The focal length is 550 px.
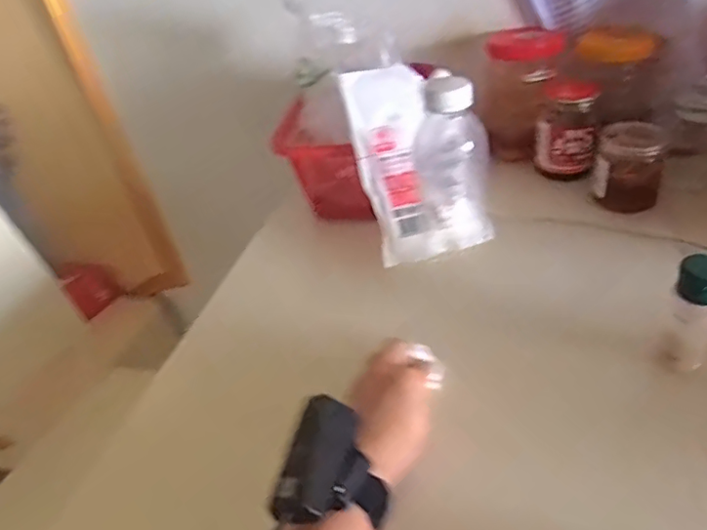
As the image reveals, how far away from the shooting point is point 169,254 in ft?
3.987

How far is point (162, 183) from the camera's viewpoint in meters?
1.067

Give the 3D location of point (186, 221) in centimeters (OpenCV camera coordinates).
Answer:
(-32.2, -8.5, 108.7)

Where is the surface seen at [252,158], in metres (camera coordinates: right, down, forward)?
(-0.177, -0.189, 0.985)

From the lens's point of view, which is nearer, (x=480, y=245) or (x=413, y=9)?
(x=480, y=245)

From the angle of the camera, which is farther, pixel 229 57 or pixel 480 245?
pixel 229 57

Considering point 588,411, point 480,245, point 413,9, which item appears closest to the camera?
point 588,411

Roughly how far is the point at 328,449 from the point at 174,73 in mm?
821

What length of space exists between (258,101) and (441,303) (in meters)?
0.551

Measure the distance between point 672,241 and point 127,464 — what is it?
597 mm

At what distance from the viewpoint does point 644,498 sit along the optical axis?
0.376 metres

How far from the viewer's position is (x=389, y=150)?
595 millimetres

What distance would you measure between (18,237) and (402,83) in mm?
659

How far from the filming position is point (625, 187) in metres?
0.634

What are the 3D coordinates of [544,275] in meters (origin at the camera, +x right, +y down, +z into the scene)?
(0.201, 0.011, 0.564)

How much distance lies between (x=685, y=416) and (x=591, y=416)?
0.228ft

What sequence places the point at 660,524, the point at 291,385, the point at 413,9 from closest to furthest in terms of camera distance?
1. the point at 660,524
2. the point at 291,385
3. the point at 413,9

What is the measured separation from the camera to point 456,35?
780 millimetres

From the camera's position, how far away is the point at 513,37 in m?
0.754

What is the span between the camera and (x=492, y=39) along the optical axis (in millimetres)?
750

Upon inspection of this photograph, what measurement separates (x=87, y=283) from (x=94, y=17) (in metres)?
0.623

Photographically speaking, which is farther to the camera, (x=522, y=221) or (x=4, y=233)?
(x=4, y=233)

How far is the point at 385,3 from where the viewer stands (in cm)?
76.0
